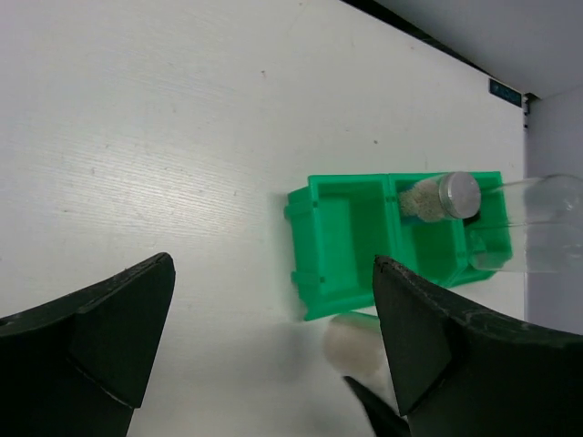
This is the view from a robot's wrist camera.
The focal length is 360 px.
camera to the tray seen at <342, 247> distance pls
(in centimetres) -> 52.3 cm
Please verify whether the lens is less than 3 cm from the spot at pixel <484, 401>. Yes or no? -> no
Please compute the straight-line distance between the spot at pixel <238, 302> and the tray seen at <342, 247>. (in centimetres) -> 17.2 cm
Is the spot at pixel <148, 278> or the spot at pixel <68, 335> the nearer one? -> the spot at pixel <68, 335>
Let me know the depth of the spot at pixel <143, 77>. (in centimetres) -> 43.0 cm
